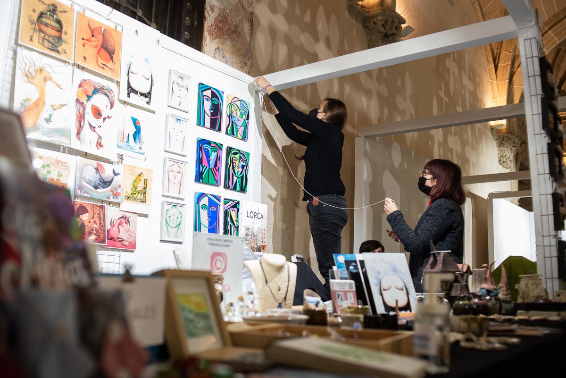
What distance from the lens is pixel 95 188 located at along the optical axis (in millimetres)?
3031

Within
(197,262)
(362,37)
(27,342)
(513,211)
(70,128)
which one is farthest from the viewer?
(513,211)

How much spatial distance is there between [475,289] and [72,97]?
2515 mm

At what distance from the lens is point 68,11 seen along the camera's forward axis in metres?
2.93

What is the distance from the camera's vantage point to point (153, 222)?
11.1ft

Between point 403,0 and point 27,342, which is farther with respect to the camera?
point 403,0

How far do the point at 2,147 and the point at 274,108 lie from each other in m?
4.10

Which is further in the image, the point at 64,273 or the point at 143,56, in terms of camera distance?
the point at 143,56

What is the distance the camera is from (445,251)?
255 cm

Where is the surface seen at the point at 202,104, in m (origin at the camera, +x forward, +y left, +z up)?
(3.92, 0.61, 0.64)

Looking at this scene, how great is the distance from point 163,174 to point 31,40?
1.16 metres

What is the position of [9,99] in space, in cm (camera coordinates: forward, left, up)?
(265, 140, 45)

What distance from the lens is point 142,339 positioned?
3.29 feet

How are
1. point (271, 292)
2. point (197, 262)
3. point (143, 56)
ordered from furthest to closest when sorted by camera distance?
1. point (143, 56)
2. point (271, 292)
3. point (197, 262)

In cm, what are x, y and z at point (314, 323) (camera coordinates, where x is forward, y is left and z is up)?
(159, -10, -41)

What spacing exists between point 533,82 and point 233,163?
2262 mm

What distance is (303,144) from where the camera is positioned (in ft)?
15.6

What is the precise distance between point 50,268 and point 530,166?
129 inches

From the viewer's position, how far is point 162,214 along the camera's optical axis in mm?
3469

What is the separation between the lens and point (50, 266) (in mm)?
753

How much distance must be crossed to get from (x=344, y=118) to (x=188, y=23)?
1.57 meters

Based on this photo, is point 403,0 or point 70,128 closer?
point 70,128

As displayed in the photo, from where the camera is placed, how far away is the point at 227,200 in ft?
13.4
